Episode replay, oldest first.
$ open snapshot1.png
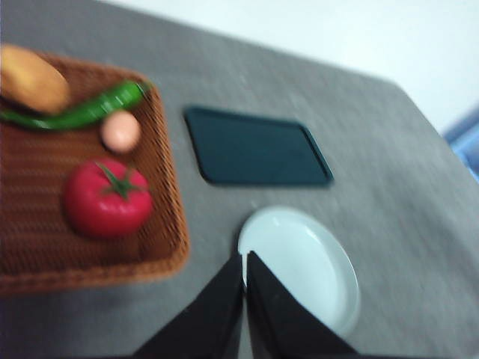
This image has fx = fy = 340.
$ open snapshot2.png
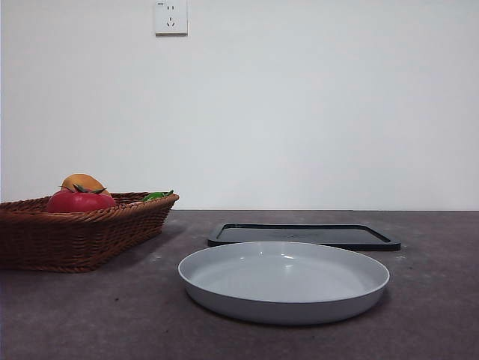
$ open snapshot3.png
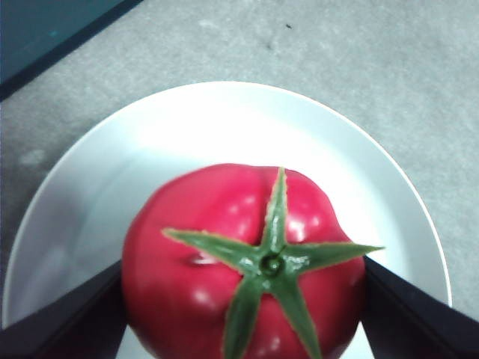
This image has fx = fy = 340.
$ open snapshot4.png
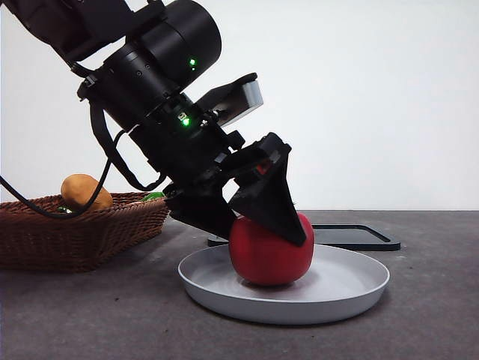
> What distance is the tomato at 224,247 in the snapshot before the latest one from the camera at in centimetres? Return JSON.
{"estimate_cm": 9.8}
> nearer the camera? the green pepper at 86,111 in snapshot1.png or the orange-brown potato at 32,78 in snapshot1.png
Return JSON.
{"estimate": "orange-brown potato"}
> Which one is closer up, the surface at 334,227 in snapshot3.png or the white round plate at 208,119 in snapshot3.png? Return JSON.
{"estimate": "surface at 334,227 in snapshot3.png"}
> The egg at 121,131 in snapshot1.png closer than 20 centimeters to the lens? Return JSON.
{"estimate": false}
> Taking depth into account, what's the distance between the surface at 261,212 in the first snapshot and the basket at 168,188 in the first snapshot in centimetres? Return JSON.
{"estimate_cm": 16.0}
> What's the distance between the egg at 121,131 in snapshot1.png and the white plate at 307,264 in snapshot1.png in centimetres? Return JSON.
{"estimate_cm": 30.5}
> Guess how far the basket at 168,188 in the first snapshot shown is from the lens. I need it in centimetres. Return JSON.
{"estimate_cm": 37.1}
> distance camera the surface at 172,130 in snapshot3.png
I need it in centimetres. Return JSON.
{"estimate_cm": 17.6}
